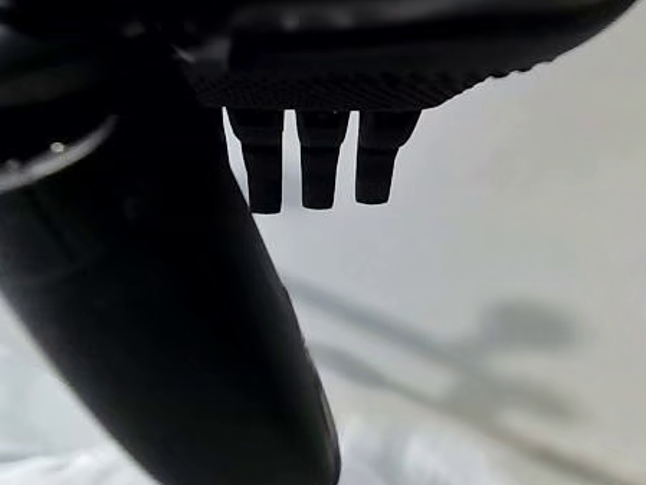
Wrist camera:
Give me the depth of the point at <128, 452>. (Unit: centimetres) Roughly 8.7cm.
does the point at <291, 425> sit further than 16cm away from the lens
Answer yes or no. no
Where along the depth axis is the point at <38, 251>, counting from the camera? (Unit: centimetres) Its depth is about 5.8cm.
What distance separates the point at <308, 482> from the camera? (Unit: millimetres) That's 103mm.
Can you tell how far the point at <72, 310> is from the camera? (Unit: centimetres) About 6.4cm.
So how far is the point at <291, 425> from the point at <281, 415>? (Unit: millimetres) Roughly 5mm in a straight line.
